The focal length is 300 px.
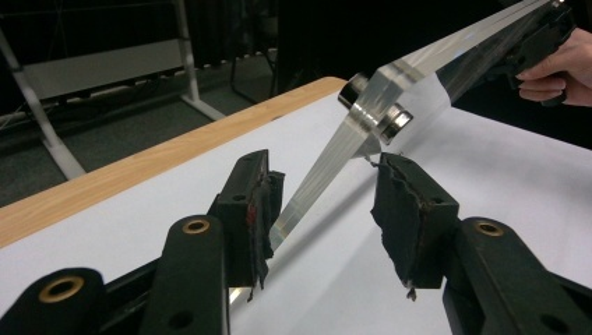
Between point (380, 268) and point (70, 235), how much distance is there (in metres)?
0.301

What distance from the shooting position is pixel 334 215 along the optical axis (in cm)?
33.4

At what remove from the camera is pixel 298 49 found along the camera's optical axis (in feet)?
4.768

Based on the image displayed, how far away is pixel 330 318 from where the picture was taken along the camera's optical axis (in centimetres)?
24.2

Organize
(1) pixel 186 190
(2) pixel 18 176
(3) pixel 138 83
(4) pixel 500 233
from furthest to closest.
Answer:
(3) pixel 138 83 > (2) pixel 18 176 > (1) pixel 186 190 > (4) pixel 500 233

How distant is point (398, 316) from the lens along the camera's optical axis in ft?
0.806

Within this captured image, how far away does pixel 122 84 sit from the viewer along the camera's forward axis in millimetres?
1990

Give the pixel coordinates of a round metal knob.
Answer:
(395,124)

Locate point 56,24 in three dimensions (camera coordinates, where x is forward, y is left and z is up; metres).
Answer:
(1.498, 1.193, 0.715)

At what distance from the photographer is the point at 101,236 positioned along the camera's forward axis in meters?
0.294

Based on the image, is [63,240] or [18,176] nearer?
[63,240]

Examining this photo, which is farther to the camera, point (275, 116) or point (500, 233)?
point (275, 116)

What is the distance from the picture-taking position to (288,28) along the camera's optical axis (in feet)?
4.598

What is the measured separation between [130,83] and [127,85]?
0.089 feet

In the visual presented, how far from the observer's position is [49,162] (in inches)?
54.41

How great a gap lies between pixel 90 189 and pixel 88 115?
1.676 metres

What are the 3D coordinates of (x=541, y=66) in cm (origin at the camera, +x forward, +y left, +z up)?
(32.5, -26.5, 11.0)

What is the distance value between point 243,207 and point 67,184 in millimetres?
409
